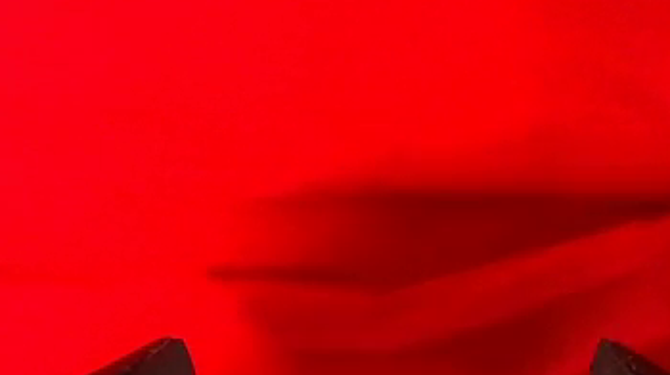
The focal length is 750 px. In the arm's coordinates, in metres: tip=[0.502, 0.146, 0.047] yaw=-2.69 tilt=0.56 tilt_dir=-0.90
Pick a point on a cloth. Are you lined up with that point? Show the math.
Cloth: at (422, 186)
Spot straight below the gripper: (411, 303)
Offset right in the image ≈ 0.003 m
Offset up in the image ≈ 0.029 m
Image right, in the arm's axes = (cos(yaw), sin(yaw)) = (cos(-2.69), sin(-2.69)) = (-0.900, -0.436)
Image up, in the arm's axes = (-sin(yaw), cos(yaw)) = (0.436, -0.900)
Move = offset right · image right + offset up · image up = 0.003 · (-0.900, -0.436) + 0.029 · (0.436, -0.900) = (0.010, -0.027) m
Target = tip + move = (0.502, 0.146) + (0.010, -0.027) = (0.512, 0.119) m
Length of the move = √(0.010² + (-0.027)²) = 0.029 m
Lined up (within 0.02 m)? 0.029 ≥ 0.02, so no
